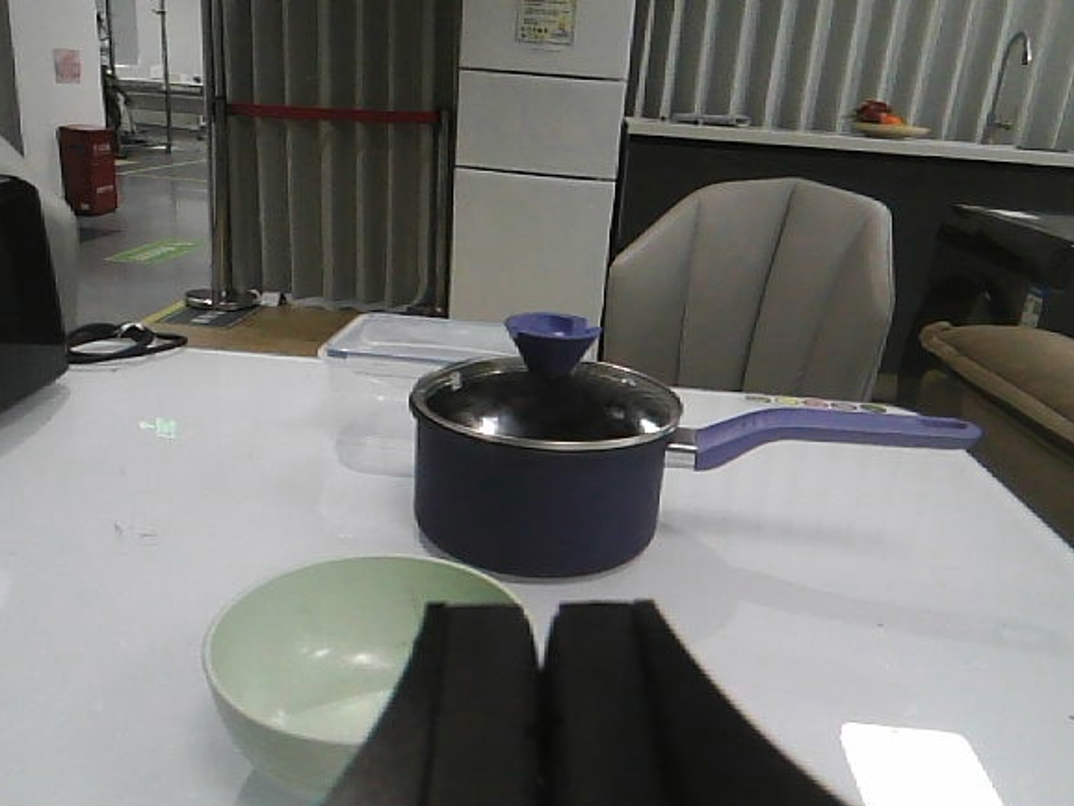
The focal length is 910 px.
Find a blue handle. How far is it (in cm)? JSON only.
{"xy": [725, 441], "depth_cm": 57.3}
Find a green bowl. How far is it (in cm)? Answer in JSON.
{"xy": [303, 658], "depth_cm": 46.0}
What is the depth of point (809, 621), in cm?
53.2
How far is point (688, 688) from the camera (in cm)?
9.5
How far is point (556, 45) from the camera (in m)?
3.184
